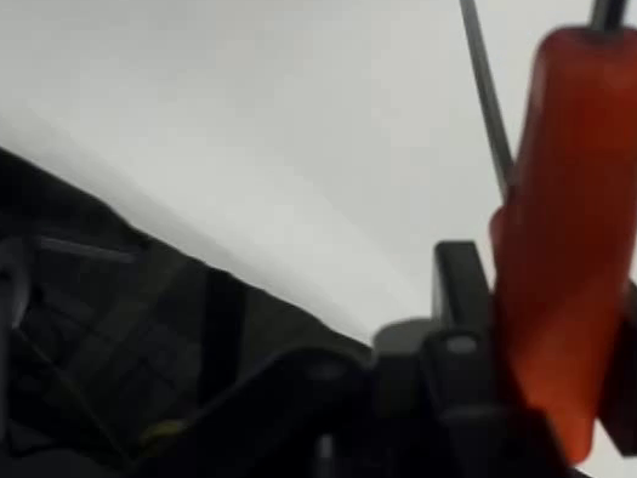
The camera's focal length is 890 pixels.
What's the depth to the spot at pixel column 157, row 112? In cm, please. 48 centimeters.
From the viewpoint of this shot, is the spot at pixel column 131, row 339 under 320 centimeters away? Yes.
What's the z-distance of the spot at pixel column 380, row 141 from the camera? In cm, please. 46 centimeters.
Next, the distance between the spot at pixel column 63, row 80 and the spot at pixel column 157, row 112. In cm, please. 5 centimeters.
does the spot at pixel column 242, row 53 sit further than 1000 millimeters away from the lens No.
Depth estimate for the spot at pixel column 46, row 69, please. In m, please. 0.48 meters.
